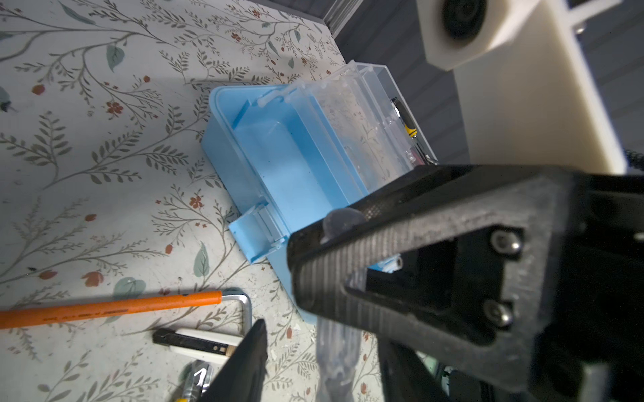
**Question:** The spot at [167, 74] or the spot at [493, 197]: which one is nearer the camera?
**Answer:** the spot at [493, 197]

**Question:** What distance separates the spot at [564, 257] from the camera?
**Answer:** 7 cm

**Question:** Camera-to-spot at [417, 359] range?
**Answer:** 7 cm

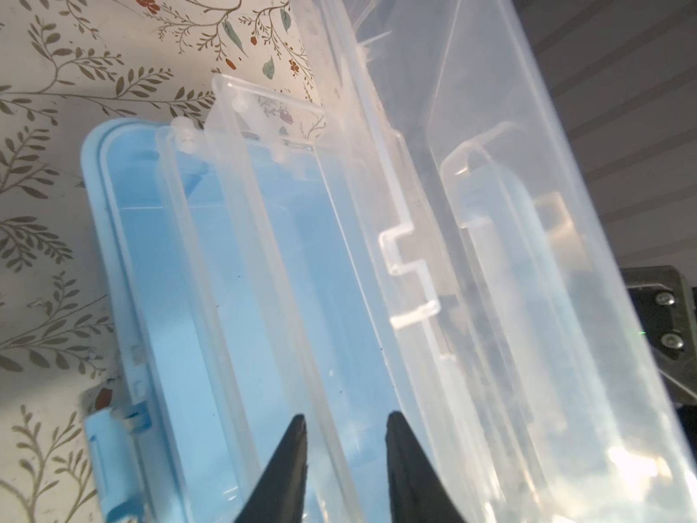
**Question:** The spot at [567, 59] or the spot at [21, 440]: which one is nearer the camera?
**Answer:** the spot at [21, 440]

**Question:** What distance separates the spot at [26, 340] from the camera?
**Answer:** 14 cm

**Question:** Camera-to-spot at [693, 150] range?
**Answer:** 33 cm

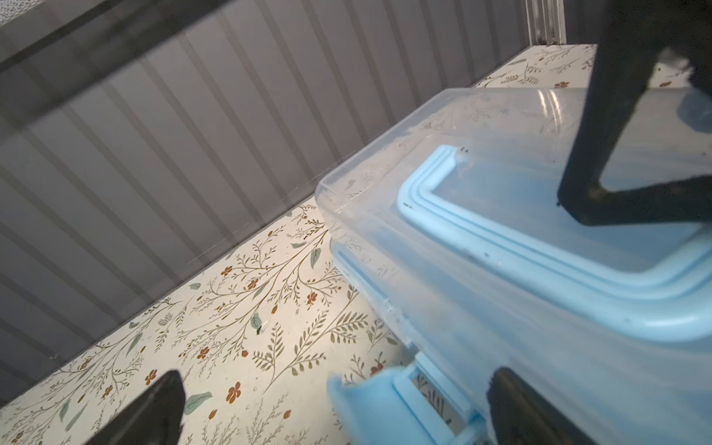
**Question:** The spot at [594, 110] or the spot at [260, 47]: which one is nearer the camera?
**Answer:** the spot at [594, 110]

**Question:** What distance separates the spot at [161, 229] from the camera?
**Answer:** 48 cm

**Question:** Camera-to-spot at [82, 100] range?
**Answer:** 37 cm

